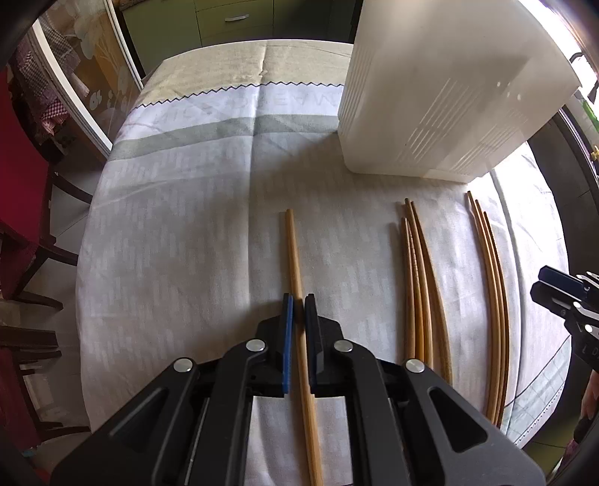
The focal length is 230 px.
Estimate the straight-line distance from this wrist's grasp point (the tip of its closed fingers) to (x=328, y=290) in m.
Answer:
0.020

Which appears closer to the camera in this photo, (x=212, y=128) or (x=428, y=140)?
(x=428, y=140)

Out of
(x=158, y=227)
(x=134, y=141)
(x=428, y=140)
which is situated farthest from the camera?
(x=134, y=141)

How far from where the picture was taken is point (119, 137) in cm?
15.8

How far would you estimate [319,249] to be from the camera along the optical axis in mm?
141

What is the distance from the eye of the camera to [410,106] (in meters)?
0.090

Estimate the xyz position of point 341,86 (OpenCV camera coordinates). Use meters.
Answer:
(0.045, -0.162, 0.191)

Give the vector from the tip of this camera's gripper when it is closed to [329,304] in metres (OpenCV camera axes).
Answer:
(0.019, 0.000, 0.001)

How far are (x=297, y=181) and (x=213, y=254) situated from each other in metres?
0.073

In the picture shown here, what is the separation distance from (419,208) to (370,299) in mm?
80

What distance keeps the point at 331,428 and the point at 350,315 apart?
0.076m

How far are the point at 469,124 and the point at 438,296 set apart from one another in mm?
113

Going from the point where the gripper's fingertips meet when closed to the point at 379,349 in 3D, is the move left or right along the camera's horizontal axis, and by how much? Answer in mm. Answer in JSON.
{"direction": "right", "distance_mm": 50}

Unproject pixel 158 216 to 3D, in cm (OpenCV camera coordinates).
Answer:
(-9.8, -2.0, 14.0)

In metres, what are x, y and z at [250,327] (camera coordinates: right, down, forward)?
(-0.027, 0.047, 0.125)

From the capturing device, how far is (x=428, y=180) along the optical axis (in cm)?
16.3

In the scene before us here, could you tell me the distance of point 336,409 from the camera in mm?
113

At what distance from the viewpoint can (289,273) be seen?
0.135 m

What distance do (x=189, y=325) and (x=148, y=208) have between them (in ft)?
0.289

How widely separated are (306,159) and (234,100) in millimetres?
97

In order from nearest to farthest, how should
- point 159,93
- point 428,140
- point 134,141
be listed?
point 428,140, point 134,141, point 159,93

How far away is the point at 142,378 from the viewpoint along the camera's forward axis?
0.107 metres

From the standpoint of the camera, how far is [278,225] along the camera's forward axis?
0.143m

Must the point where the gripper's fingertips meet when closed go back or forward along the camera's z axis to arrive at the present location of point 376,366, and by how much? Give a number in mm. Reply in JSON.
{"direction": "back", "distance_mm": 65}

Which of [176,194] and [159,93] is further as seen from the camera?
[159,93]

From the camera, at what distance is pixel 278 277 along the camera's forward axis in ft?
0.440
